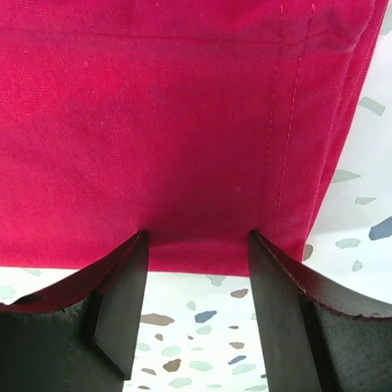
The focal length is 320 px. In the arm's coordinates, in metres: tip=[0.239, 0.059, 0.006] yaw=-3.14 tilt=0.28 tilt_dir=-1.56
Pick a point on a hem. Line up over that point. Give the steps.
Hem: pixel (202, 245)
Going straight down, the gripper lands at: (197, 239)
Offset right in the image: about 0.002 m
Offset up in the image: about -0.003 m
Image right, in the arm's axes = (cos(yaw), sin(yaw)) = (cos(-3.14), sin(-3.14)) = (-1.000, -0.002)
Image up, in the arm's axes = (-sin(yaw), cos(yaw)) = (0.002, -1.000)
Move = offset right * image right + offset up * image up = 0.002 * (-1.000, -0.002) + (-0.003) * (0.002, -1.000) = (-0.002, 0.003) m
Target = tip + move = (0.239, 0.059) + (-0.002, 0.003) = (0.237, 0.062) m
Distance to move = sqrt((-0.002)^2 + 0.003^2) = 0.004 m
Lined up before moving (within 0.02 m)? 0.004 < 0.02, so yes
